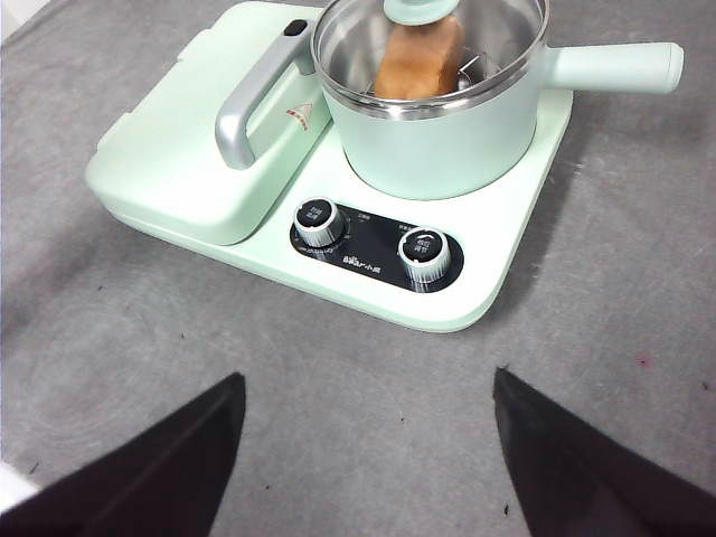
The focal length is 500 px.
What 3D move, in the hand's own frame, puts the fingertips on the mint-green small steamer at (443, 145)? Roughly is fine.
Right: 2 in, then up: 1 in, then forward: 9 in.
